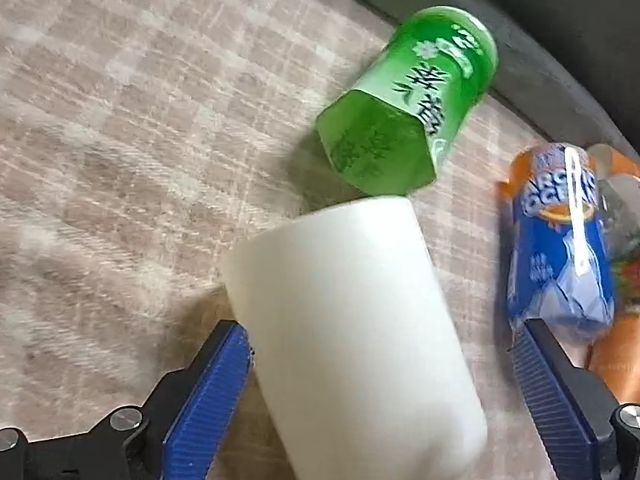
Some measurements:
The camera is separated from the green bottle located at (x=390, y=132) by 20.0cm.
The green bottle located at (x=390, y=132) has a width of 5.2cm.
